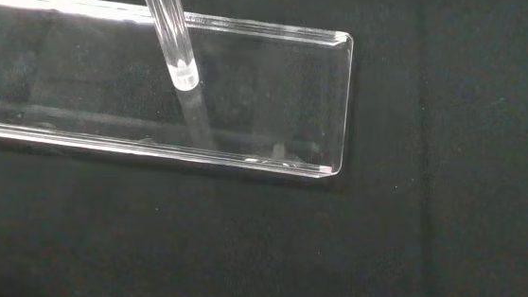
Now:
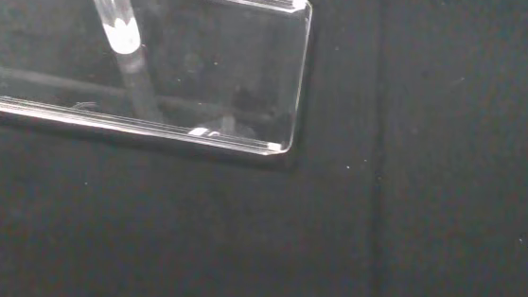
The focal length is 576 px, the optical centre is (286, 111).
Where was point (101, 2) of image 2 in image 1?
[167, 45]
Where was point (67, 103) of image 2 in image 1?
[137, 137]
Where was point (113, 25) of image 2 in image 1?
[175, 65]
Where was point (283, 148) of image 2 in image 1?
[334, 171]
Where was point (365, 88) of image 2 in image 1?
[408, 111]
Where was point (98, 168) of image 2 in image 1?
[166, 195]
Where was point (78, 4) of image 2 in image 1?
[142, 48]
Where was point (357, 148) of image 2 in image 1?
[403, 169]
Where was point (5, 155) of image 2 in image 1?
[83, 186]
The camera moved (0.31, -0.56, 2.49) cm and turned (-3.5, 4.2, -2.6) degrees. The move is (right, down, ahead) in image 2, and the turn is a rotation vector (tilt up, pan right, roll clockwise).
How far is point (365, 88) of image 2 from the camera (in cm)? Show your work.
In image 1: (408, 111)
Lens distortion: small
With the camera's turn undone = (408, 111) rotated by (3.5, -4.2, 2.6) degrees = (365, 81)
Shift in y = 81 - 88 = -7 px, too small to triangulate
Depth: about 33.5 cm
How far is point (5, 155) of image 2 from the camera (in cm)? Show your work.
In image 1: (83, 186)
Lens distortion: small
With the camera's turn undone = (83, 186) rotated by (3.5, -4.2, 2.6) degrees = (33, 142)
Shift in x = 33 - 5 = 28 px
Pixels from centre = 33 - 286 = -253 px
Depth = (focal length * move right - pixels from centre * move ahead) / shift = (576 * 0.31 - (-253) * 2.49) / 28 = (178.56 - (-629.97)) / 28 = 808.53 / 28 = 28.9 cm
